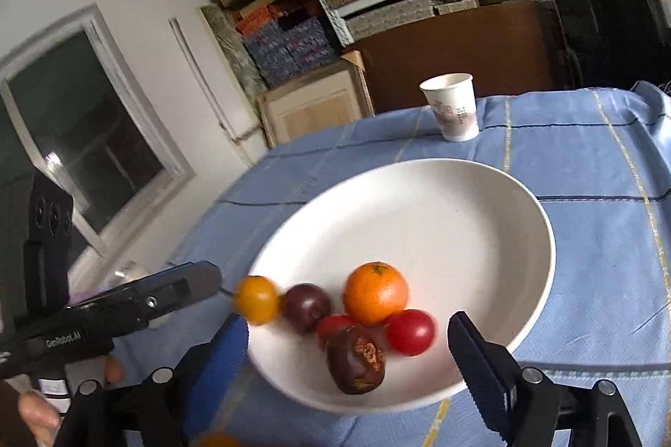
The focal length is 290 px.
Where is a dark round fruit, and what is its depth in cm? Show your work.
Pixel: (306, 303)
Edges: (289, 321), (322, 289)
Size in pixels = √((322 - 289)² + (321 - 289)²) = 46 px
Physical size ≈ 3.5 cm
Distance from the camera = focal length × physical size / size in pixels = 290 × 3.5 / 46 = 22.1 cm
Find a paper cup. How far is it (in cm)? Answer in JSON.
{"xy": [448, 92], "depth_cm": 32.3}
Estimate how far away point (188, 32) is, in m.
1.077
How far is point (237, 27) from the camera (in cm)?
128.8
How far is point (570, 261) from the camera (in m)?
0.176
